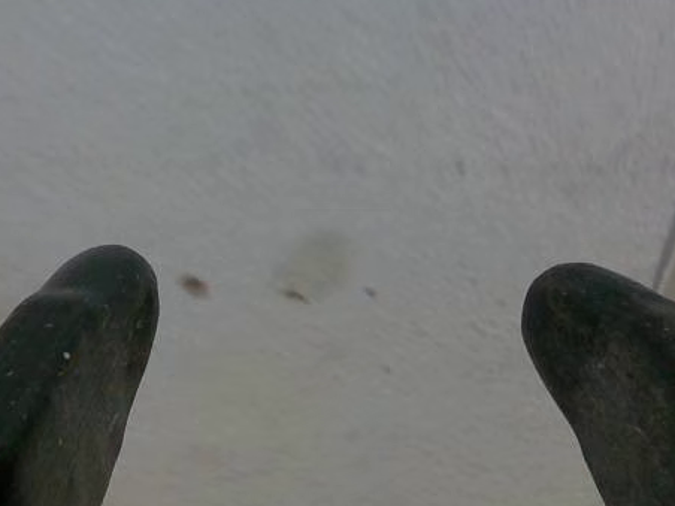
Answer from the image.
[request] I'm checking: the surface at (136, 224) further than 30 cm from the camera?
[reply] No
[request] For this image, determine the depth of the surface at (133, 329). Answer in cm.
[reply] 8.7 cm
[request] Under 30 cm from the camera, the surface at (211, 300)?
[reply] Yes
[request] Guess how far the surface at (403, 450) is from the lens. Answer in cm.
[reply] 23.9 cm
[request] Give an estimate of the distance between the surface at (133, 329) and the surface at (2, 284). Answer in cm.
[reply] 11.2 cm
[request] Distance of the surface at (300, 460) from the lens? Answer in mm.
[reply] 227 mm
